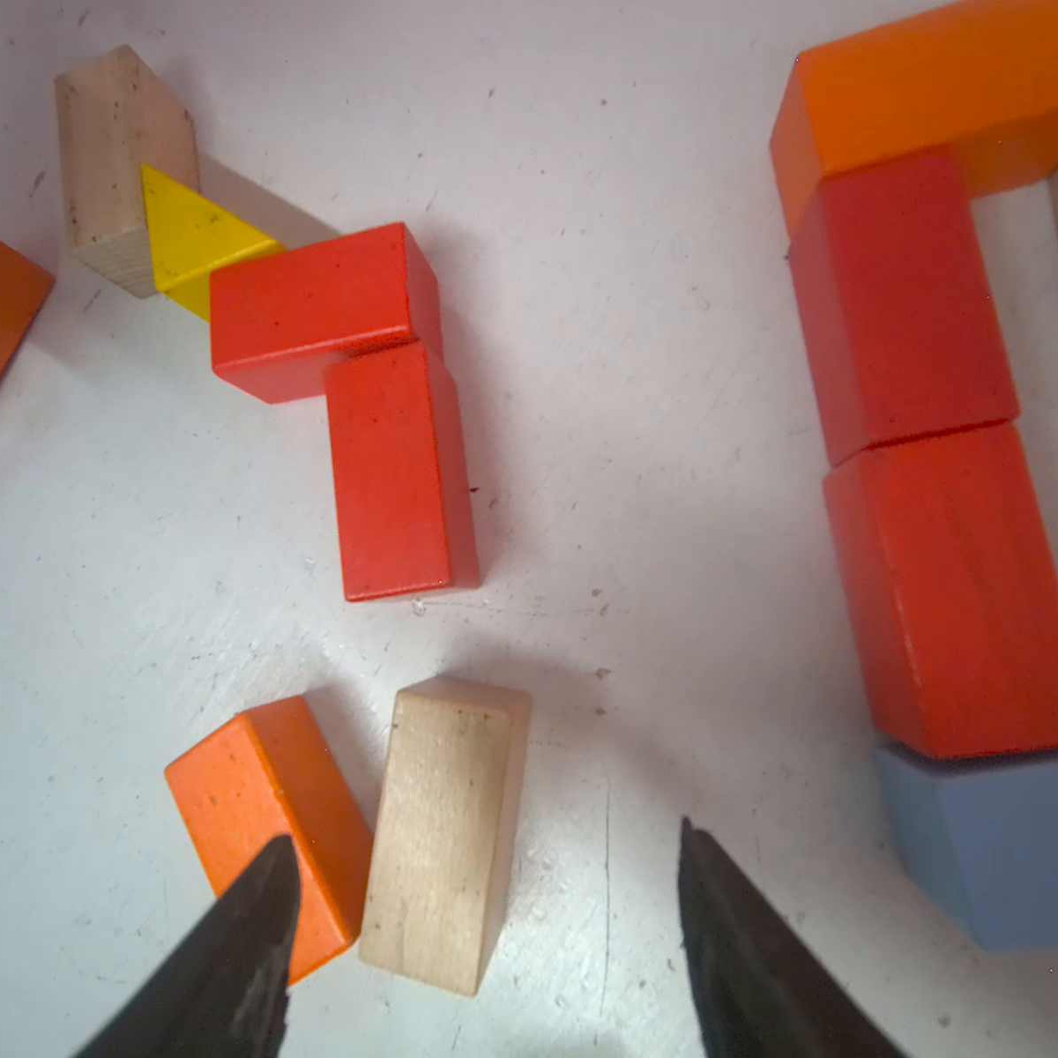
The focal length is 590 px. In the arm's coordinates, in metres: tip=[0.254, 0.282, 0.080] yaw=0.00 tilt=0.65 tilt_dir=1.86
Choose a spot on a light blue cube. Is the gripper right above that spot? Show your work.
Light blue cube: pixel (1013, 839)
Going straight down, the gripper lands at: (554, 768)
Offset right in the picture: about 0.092 m
Offset up in the picture: about -0.001 m
Picture right, in the arm's axes = (cos(yaw), sin(yaw)) = (cos(0.00), sin(0.00)) = (1.000, 0.000)
Picture up, in the arm's axes = (-sin(yaw), cos(yaw)) = (0.000, 1.000)
Move = offset right * picture right + offset up * picture up = 0.092 * (1.000, 0.000) + (-0.001) * (0.000, 1.000) = (0.092, -0.001) m
Goal = tip + move = (0.254, 0.282) + (0.092, -0.001) = (0.346, 0.281) m
Length of the move = sqrt(0.092^2 + (-0.001)^2) = 0.092 m
Lined up (within 0.02 m)? 0.092 >= 0.02, so no
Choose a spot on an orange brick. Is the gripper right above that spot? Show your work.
Orange brick: pixel (255, 784)
Going straight down, the gripper lands at: (554, 768)
Offset right in the picture: about -0.073 m
Offset up in the picture: about -0.002 m
Picture right, in the arm's axes = (cos(yaw), sin(yaw)) = (cos(0.00), sin(0.00)) = (1.000, 0.000)
Picture up, in the arm's axes = (-sin(yaw), cos(yaw)) = (0.000, 1.000)
Move = offset right * picture right + offset up * picture up = -0.073 * (1.000, 0.000) + (-0.002) * (0.000, 1.000) = (-0.073, -0.002) m
Goal = tip + move = (0.254, 0.282) + (-0.073, -0.002) = (0.181, 0.280) m
Length of the move = sqrt((-0.073)^2 + (-0.002)^2) = 0.073 m
Lined up (within 0.02 m)? 0.073 >= 0.02, so no
